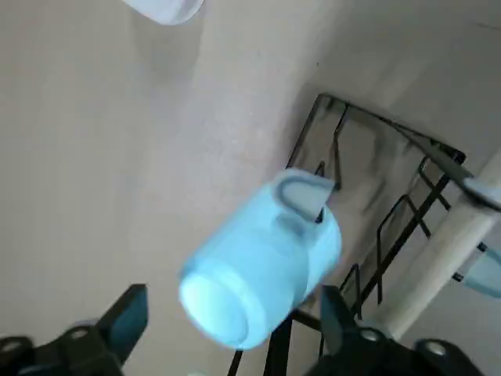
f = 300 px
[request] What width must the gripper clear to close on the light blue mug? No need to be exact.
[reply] 6cm
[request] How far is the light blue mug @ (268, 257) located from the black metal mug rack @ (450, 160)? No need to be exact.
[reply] 10cm
